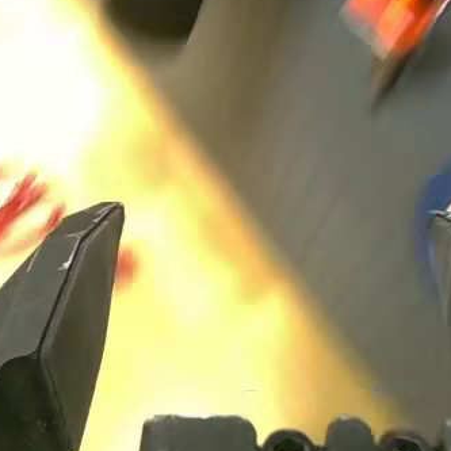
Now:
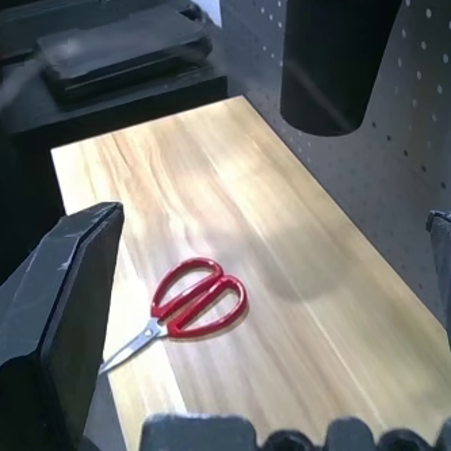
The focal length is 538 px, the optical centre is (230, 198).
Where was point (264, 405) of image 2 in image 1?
hidden
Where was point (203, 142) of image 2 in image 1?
[15, 23]
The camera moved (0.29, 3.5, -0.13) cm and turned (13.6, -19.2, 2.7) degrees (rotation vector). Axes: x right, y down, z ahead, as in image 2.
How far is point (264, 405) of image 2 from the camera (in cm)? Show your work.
In image 1: hidden, so can't triangulate
Depth by eye ≈ 43.5 cm
